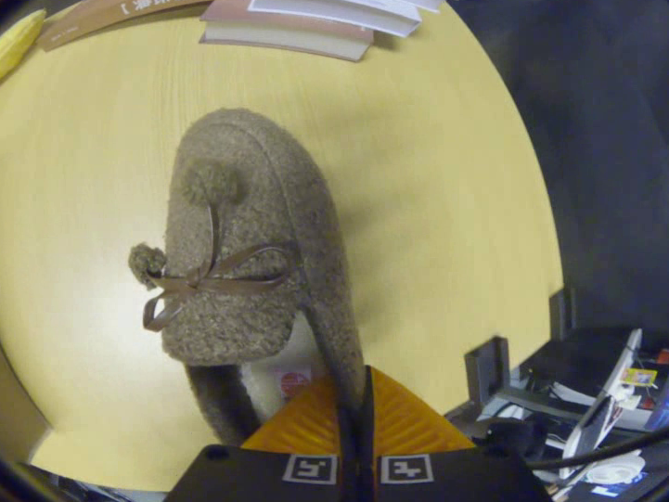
In camera coordinates, the yellow wooden table at column 439, row 190 has a depth of 10.6 inches.
In camera coordinates, the point at column 376, row 266 has a depth of 9.6 inches.
In camera coordinates, the point at column 456, row 447 has a depth of 2.7 inches.
In camera coordinates, the point at column 418, row 182 has a depth of 10.4 inches.
In camera coordinates, the point at column 399, row 467 has a depth of 2.3 inches.
In camera coordinates, the point at column 345, row 162 has a depth of 9.6 inches.
The point at column 188, row 66 has a depth from the camera of 8.0 inches.
